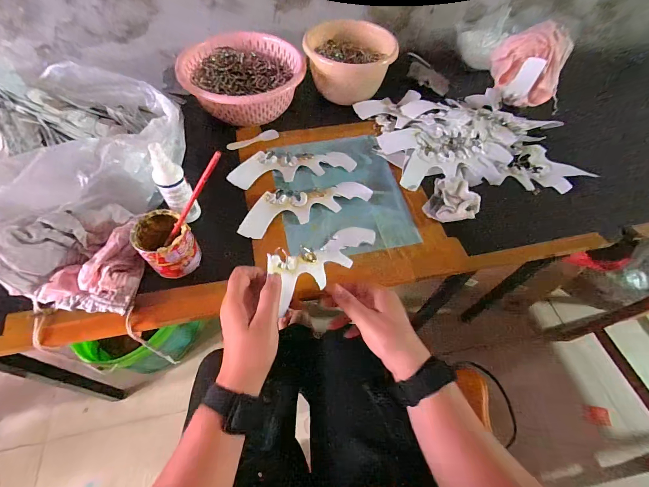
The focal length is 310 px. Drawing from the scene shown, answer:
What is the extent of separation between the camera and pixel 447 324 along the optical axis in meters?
1.13

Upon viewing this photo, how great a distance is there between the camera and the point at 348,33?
2.042 ft

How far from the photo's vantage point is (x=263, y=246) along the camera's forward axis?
456 millimetres

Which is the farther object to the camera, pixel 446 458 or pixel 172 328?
pixel 172 328

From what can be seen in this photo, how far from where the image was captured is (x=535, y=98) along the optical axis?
1.984 ft

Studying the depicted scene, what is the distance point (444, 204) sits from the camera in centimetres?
48.8

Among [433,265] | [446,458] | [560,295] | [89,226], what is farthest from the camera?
[560,295]

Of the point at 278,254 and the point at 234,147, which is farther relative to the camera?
the point at 234,147

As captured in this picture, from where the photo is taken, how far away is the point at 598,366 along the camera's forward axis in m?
0.94

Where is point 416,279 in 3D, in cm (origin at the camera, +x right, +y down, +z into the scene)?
(13.6, 5.3, 46.3)

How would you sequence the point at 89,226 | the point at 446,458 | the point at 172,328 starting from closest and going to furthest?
the point at 446,458 → the point at 89,226 → the point at 172,328

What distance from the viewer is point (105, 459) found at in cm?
88.8

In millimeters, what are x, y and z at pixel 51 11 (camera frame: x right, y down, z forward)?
(-505, -428, 576)

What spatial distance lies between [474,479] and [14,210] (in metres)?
0.59

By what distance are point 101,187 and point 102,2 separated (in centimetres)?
41.8

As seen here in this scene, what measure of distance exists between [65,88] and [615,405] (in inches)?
59.44

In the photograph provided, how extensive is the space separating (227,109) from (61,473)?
1.09 metres

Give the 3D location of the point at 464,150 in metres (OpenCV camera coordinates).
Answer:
(0.247, -0.165, 0.551)

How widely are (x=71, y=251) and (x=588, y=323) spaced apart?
51.42 inches

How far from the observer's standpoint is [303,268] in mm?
397

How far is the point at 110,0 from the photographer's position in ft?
1.91

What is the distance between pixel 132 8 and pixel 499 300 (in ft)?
4.17

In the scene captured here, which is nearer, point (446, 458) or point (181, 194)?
point (446, 458)
